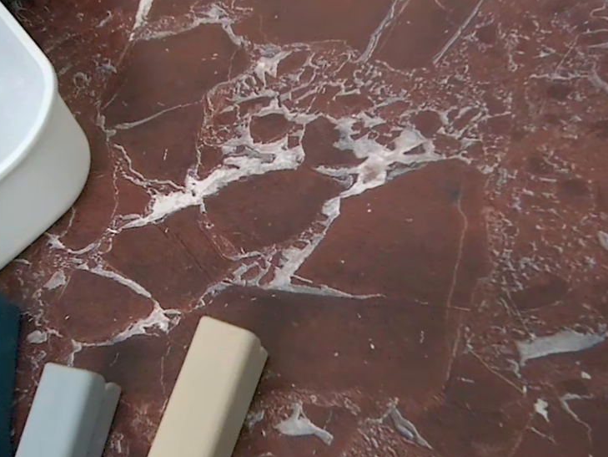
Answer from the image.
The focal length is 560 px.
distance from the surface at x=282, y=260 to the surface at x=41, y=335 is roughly 0.14 m
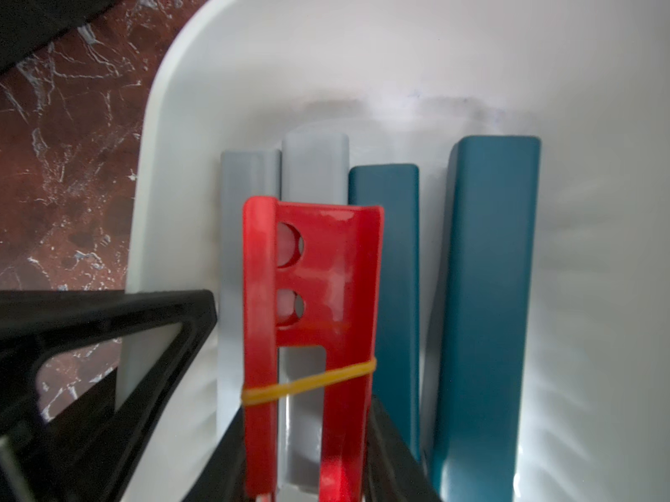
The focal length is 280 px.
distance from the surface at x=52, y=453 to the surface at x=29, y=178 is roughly 0.19 m
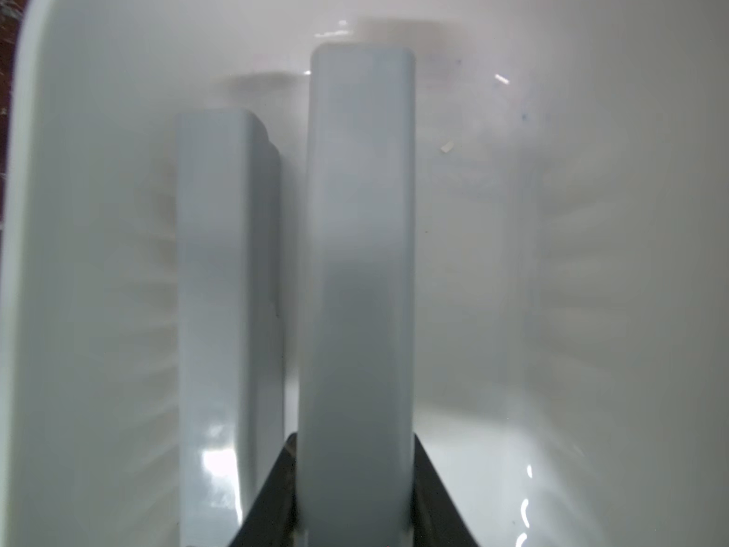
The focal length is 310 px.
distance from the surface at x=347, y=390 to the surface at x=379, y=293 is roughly 0.02 m
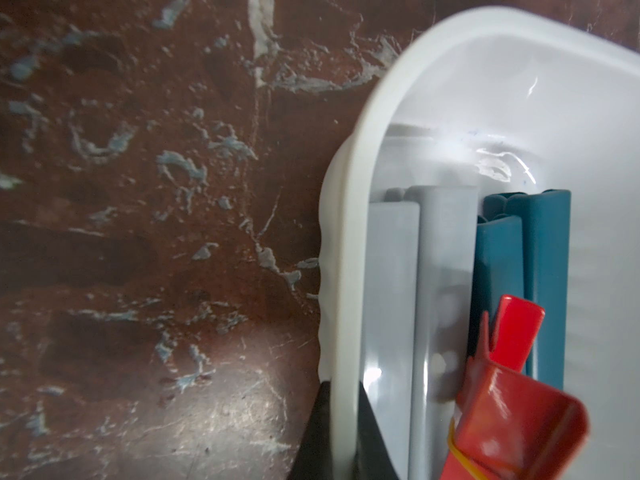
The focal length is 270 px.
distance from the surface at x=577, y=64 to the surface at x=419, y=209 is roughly 0.06 m
